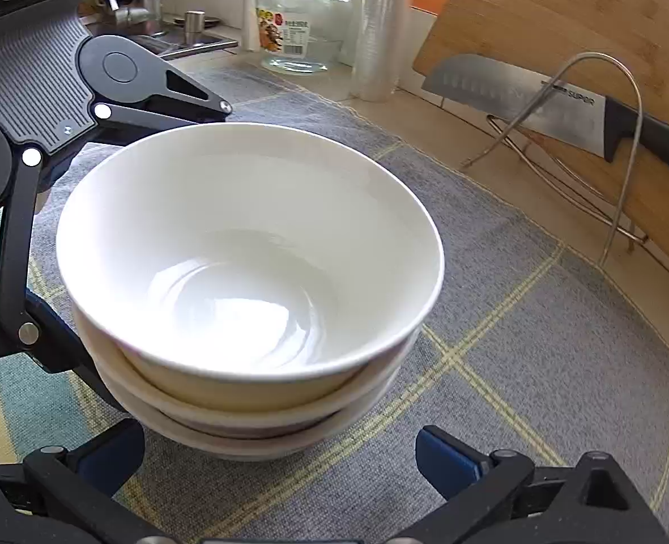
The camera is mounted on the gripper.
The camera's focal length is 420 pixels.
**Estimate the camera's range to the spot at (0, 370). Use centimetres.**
15.2 centimetres

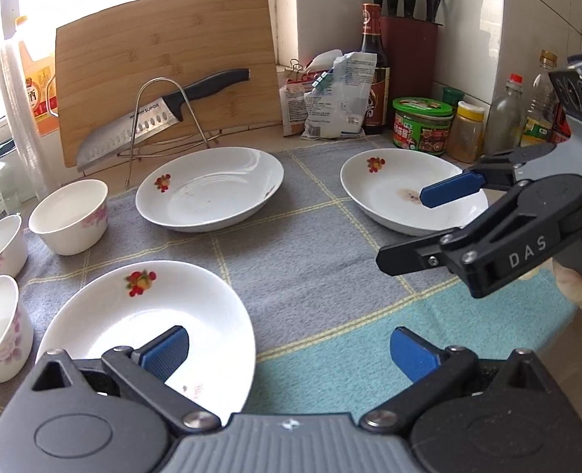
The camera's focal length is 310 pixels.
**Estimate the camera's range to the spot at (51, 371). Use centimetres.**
7.0 centimetres

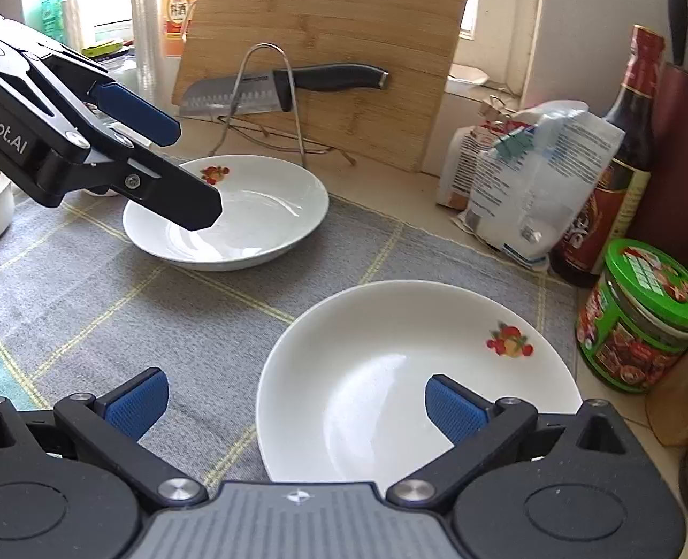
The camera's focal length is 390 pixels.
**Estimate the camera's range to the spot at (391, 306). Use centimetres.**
25.6 centimetres

